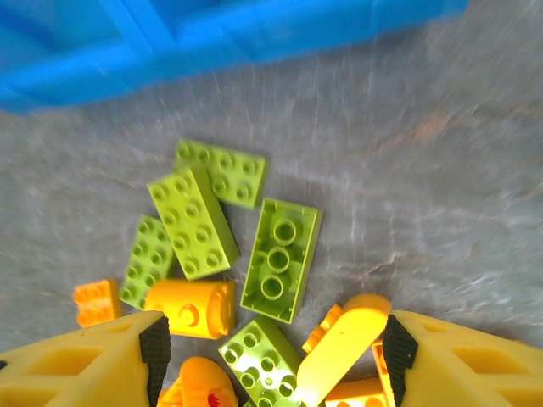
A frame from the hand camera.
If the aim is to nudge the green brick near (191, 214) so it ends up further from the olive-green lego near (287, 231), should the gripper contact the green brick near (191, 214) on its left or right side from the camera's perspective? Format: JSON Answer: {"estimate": "right"}
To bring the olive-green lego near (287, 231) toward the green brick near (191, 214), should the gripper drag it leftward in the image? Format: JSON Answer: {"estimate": "yes"}
